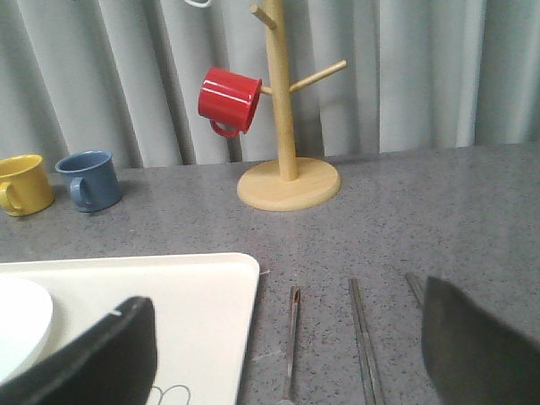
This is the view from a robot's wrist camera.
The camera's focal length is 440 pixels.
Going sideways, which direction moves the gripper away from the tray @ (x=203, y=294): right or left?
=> right
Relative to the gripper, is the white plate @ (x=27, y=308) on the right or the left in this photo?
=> left
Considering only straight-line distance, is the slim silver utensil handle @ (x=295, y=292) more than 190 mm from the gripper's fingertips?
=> yes
